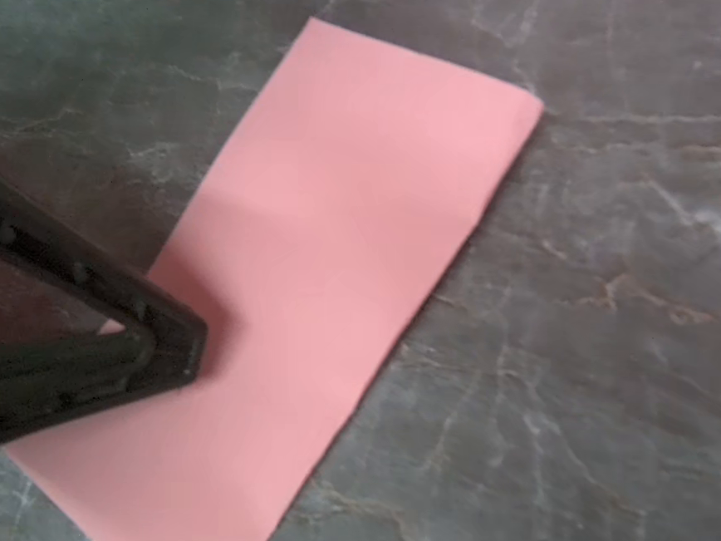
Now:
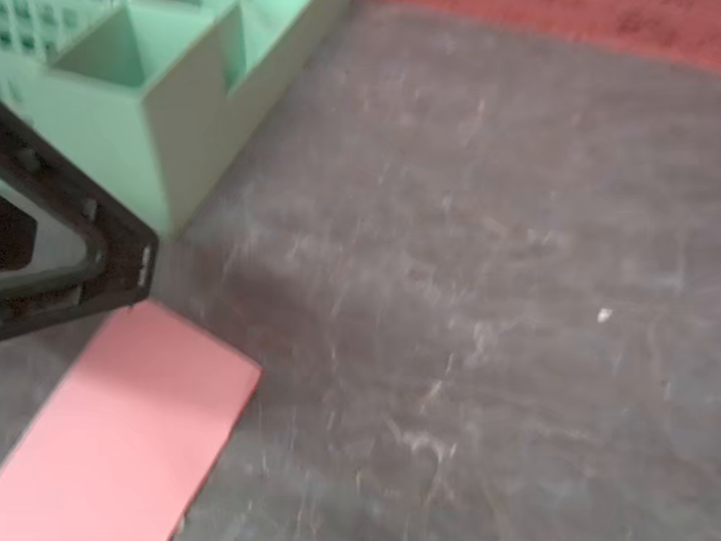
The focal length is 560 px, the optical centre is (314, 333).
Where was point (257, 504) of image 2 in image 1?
[418, 345]
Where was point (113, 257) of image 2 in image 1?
moved
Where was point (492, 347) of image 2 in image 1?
out of view
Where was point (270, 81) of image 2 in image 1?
out of view
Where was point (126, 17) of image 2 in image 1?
out of view
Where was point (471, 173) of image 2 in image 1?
out of view
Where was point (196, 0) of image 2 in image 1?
out of view
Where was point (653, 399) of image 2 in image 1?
out of view
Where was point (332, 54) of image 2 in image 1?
out of view
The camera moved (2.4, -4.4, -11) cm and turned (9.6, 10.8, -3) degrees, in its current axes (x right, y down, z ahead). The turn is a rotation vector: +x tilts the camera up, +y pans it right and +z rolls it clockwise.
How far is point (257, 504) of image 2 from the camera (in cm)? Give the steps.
Match in image 1: (418, 345)
Lens distortion: small, but non-square pixels can throw off triangulation
Depth: about 24.6 cm
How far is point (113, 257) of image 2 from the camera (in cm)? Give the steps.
Match in image 1: it moved, so can't triangulate
Depth: about 12.2 cm
